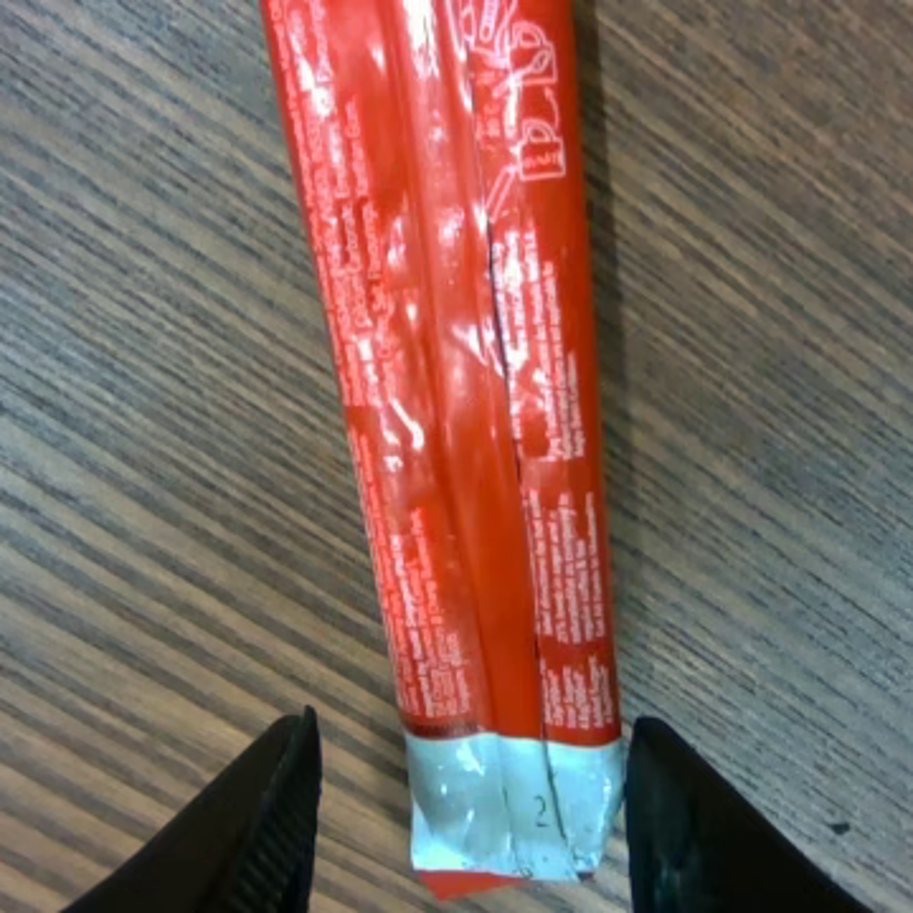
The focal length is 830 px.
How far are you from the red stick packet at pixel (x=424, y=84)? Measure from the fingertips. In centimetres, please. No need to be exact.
About 7 cm straight-line.
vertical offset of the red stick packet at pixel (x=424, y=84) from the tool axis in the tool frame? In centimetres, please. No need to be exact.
Move 7 cm up.
